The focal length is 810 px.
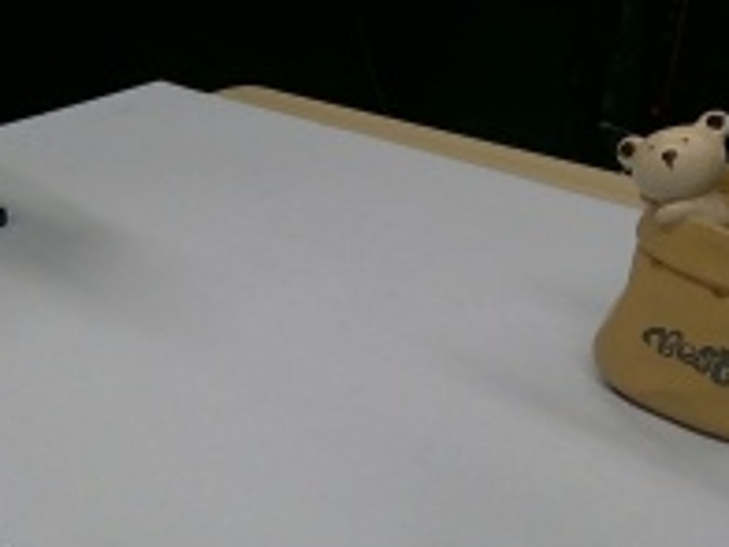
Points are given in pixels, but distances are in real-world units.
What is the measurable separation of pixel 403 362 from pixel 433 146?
1.017ft

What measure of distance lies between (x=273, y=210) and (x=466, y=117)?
3.705ft

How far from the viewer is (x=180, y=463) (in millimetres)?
274

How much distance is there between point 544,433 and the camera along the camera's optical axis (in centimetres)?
29.3

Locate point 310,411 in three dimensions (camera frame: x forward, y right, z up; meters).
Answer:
(0.303, -0.021, -0.052)

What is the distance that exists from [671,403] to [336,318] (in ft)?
0.468

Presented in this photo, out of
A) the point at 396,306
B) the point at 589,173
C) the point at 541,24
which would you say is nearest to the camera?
the point at 396,306

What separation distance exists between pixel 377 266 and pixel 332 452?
0.473 ft

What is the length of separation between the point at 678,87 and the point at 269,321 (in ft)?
5.267

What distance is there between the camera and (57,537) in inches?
9.56

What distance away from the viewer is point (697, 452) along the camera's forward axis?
0.284 m

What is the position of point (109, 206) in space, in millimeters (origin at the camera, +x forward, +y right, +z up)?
(474, -152, 40)

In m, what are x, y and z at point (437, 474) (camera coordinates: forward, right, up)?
(0.272, 0.024, -0.068)

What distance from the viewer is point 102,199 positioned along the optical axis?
0.486 metres

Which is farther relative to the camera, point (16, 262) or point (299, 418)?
point (16, 262)

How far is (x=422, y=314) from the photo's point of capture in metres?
0.366

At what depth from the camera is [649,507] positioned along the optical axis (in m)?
0.259

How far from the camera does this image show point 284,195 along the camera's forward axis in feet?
1.605

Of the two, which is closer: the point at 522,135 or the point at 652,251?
the point at 652,251

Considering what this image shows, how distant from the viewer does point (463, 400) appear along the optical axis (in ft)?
1.017

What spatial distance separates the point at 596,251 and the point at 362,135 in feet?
0.711

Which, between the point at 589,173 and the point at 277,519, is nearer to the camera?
the point at 277,519

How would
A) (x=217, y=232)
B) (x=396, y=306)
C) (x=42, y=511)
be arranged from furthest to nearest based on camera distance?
(x=217, y=232) → (x=396, y=306) → (x=42, y=511)
